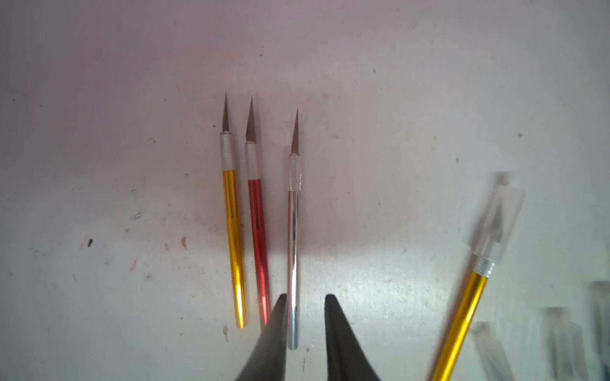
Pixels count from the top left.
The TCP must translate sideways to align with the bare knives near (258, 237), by 0.029m left.
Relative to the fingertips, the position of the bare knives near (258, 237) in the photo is higher.
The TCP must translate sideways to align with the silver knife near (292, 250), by 0.008m left.
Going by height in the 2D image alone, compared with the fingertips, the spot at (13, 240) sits higher.
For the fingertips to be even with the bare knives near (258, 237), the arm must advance 0.041m.
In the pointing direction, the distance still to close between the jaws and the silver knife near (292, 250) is 0.040m.
